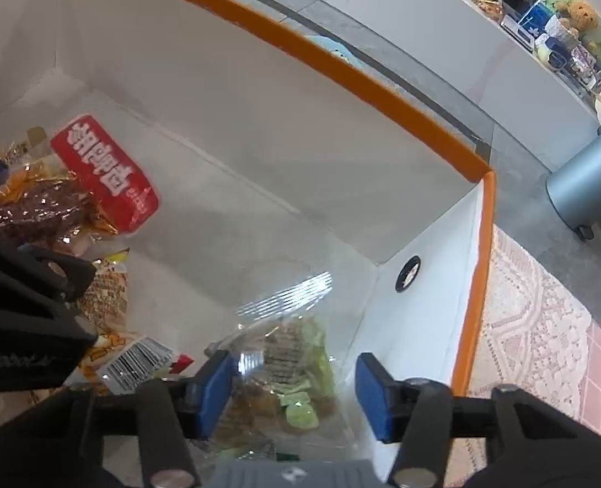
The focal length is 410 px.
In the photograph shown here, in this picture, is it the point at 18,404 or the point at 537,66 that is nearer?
the point at 18,404

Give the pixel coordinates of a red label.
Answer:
(106,173)

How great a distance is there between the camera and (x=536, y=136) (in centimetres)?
130.8

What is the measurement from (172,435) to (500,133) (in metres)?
1.534

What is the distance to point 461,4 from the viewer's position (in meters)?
1.110

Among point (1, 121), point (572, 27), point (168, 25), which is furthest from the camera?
point (572, 27)

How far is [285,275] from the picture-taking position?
24.3cm

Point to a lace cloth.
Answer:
[538, 334]

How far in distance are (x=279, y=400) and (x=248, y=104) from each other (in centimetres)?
15.0

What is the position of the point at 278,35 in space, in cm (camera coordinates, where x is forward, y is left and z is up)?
(17.5, 1.0, 9.7)

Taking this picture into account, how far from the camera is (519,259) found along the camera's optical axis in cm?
35.2

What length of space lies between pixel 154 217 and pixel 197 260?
36 millimetres

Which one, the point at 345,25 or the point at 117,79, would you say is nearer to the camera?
the point at 117,79

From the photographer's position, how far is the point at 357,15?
1302mm

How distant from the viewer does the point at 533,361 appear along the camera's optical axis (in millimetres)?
300

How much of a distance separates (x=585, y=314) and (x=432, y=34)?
1.193 metres

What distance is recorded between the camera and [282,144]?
0.220m

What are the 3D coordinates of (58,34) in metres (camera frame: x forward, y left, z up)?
(0.212, 0.159, 0.141)

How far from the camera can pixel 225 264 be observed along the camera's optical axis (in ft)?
0.763
